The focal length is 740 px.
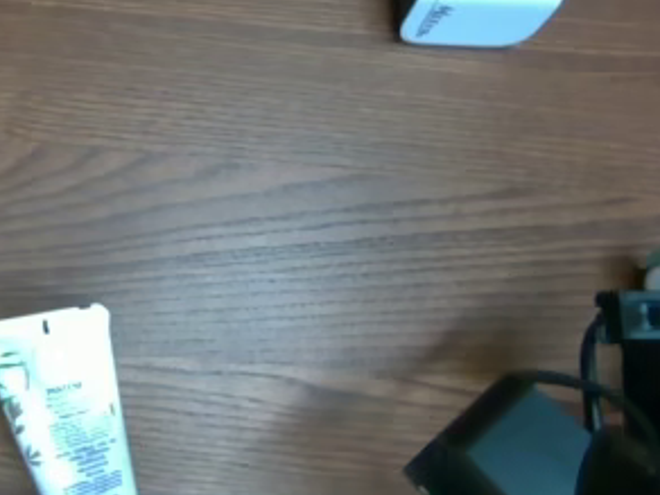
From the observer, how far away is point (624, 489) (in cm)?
9.2

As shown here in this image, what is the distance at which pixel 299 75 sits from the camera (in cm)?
46.7

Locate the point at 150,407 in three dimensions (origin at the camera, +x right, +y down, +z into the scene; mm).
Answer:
(-101, 90, 404)

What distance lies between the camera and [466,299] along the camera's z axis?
47.1cm

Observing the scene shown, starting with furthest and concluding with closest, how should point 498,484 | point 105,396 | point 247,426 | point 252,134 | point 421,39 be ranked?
1. point 421,39
2. point 252,134
3. point 247,426
4. point 105,396
5. point 498,484

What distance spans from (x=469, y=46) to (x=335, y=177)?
0.433 ft

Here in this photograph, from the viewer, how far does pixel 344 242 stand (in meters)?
0.455

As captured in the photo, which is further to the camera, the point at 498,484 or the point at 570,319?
the point at 570,319

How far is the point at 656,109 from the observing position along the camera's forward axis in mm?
536

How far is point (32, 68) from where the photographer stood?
41.7cm

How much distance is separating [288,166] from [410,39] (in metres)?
0.119

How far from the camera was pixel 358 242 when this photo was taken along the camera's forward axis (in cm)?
45.8

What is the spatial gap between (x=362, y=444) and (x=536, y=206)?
187 millimetres

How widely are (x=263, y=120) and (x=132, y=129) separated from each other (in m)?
0.082

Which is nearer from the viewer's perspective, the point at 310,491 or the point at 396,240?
the point at 310,491

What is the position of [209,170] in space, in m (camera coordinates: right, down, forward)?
(-0.074, -0.046, 0.438)

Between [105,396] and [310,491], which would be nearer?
[105,396]

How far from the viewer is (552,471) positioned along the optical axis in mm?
268

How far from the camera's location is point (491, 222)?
0.486 metres

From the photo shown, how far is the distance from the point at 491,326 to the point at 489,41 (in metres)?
0.182

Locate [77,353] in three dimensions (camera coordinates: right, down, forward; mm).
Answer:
(-134, 57, 378)

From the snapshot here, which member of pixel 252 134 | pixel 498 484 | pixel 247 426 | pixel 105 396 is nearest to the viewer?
pixel 498 484

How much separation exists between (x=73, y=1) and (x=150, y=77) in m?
0.070
